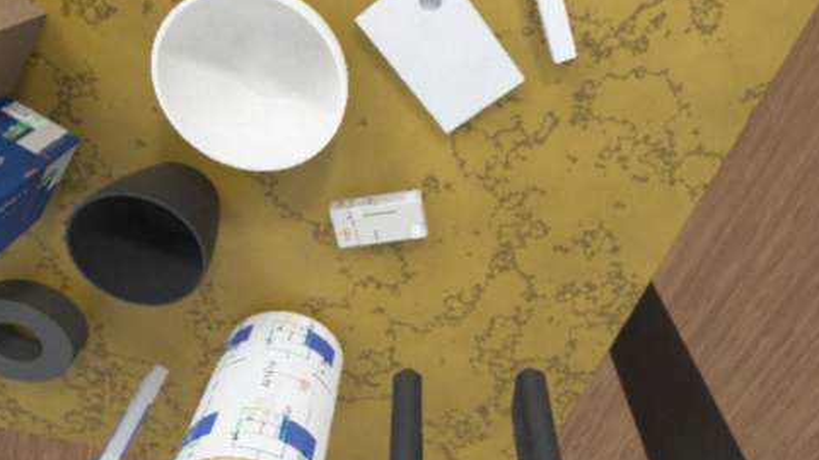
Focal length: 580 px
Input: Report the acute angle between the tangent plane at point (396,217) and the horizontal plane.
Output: 0°
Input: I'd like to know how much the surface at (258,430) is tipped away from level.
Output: 90°
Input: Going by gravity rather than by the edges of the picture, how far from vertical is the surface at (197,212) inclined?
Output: 7°
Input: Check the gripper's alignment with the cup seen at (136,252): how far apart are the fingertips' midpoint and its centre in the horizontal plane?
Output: 163 millimeters
